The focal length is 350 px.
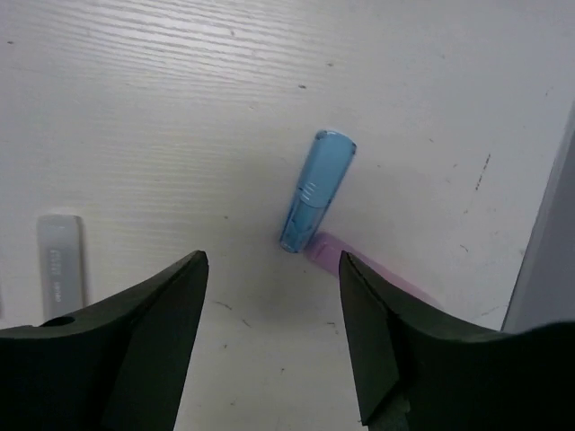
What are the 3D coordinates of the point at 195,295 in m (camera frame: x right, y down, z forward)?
(-0.034, 0.027, 0.127)

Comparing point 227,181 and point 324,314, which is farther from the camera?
point 324,314

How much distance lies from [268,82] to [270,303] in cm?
15.5

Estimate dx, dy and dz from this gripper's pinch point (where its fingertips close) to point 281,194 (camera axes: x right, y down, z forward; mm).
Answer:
(2, -34, 90)

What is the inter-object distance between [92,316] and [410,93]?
0.22m

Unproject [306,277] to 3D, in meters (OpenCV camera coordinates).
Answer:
(0.014, 0.042, 0.261)

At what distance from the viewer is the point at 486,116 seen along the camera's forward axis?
0.787ft

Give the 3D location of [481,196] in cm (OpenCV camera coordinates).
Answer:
(14.2, -1.8, 25.7)

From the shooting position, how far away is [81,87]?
0.677 ft

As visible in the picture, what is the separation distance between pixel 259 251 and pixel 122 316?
0.17m

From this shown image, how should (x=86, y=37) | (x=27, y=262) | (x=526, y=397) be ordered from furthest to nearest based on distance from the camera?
(x=27, y=262) → (x=86, y=37) → (x=526, y=397)

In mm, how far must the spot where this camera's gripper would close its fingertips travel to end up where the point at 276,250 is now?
102

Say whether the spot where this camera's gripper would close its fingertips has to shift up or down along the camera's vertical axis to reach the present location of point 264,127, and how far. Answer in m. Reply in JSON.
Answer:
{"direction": "up", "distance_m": 0.076}

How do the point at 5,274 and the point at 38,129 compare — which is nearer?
the point at 38,129

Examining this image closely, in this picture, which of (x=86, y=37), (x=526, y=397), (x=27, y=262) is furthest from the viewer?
(x=27, y=262)

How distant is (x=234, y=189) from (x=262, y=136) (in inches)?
1.58

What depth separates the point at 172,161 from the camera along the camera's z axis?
22.5 centimetres

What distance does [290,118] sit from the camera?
0.23 m

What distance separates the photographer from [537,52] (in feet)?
0.76

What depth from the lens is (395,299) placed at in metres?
0.09

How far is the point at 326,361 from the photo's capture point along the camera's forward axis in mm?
285

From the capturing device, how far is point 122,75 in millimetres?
207

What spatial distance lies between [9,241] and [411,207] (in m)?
0.27

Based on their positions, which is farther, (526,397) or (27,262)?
(27,262)

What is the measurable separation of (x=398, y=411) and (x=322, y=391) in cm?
24.4

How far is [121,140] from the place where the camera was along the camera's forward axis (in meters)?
0.22

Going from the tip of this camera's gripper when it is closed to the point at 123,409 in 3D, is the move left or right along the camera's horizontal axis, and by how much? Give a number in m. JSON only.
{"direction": "left", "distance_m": 0.029}
